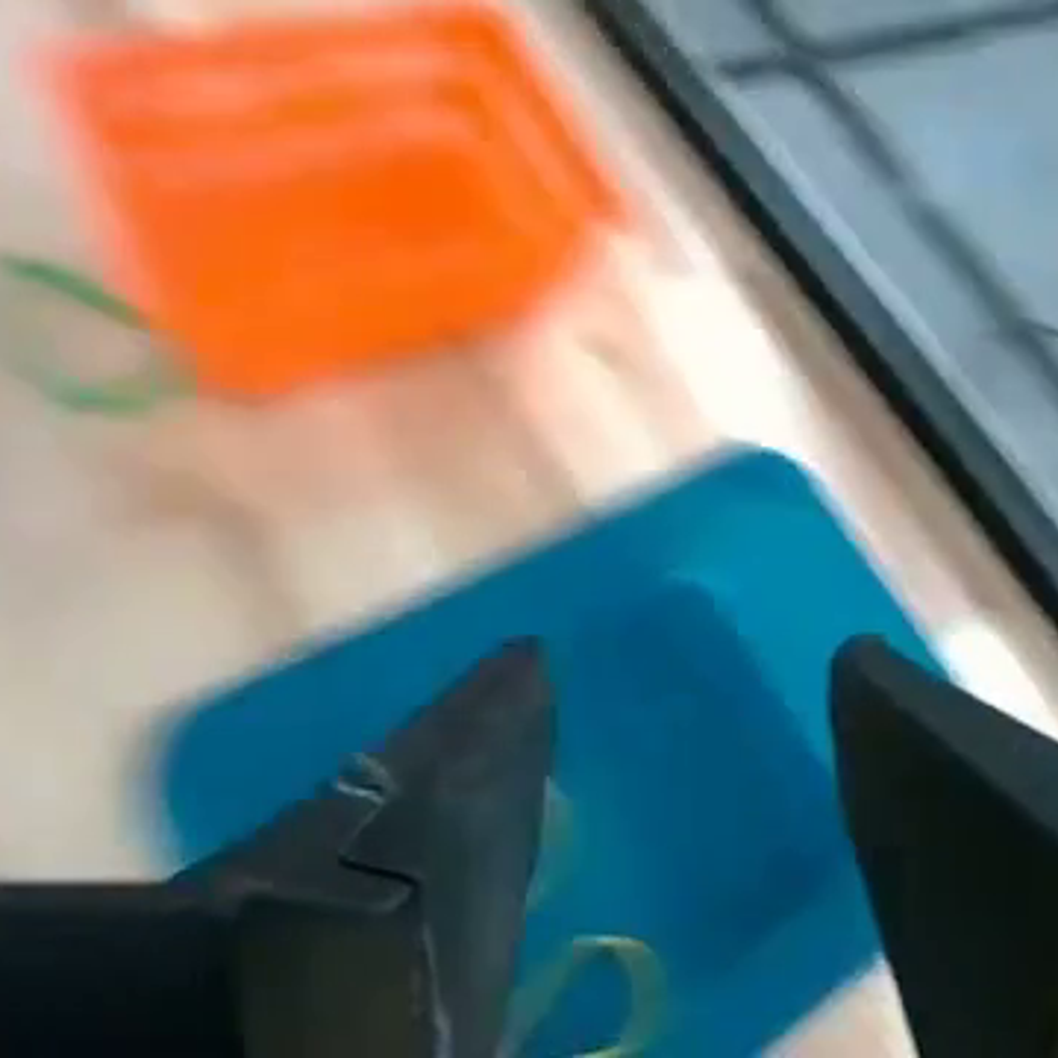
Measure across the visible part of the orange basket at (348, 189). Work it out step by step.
True size: about 15.7 cm
Edges: (103, 239), (557, 106)
Size in pixels = sqrt((557 - 103)^2 + (239 - 106)^2) = 473 px
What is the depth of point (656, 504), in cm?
26.5
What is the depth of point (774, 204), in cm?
39.3
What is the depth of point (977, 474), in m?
0.354
